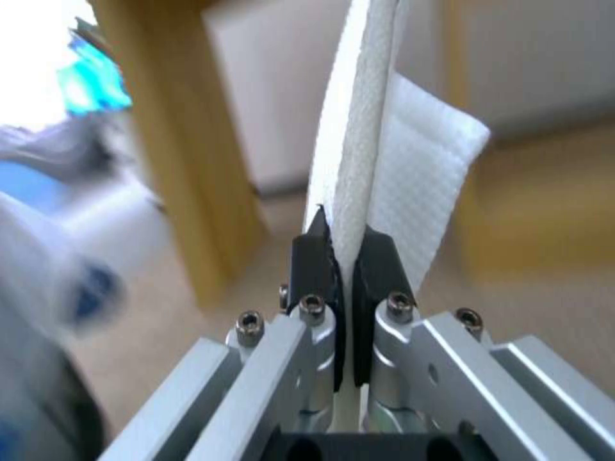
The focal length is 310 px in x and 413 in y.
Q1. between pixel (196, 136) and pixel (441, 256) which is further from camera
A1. Pixel (196, 136)

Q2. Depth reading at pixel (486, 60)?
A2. About 38.9 inches

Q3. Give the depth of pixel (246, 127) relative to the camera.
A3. About 55.0 inches

